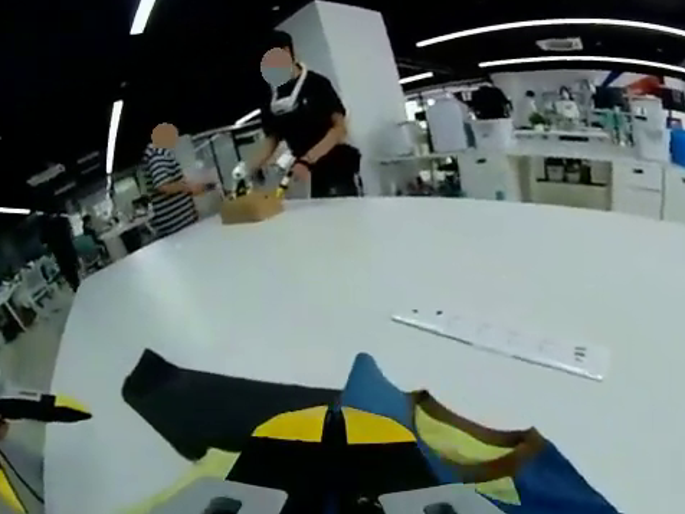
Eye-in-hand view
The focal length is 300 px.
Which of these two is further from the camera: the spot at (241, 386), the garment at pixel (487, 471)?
the spot at (241, 386)

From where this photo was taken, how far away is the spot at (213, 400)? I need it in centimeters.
around 32cm

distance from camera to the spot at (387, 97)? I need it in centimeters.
around 278cm

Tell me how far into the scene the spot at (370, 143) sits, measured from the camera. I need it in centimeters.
around 266cm

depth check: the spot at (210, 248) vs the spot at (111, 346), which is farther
the spot at (210, 248)

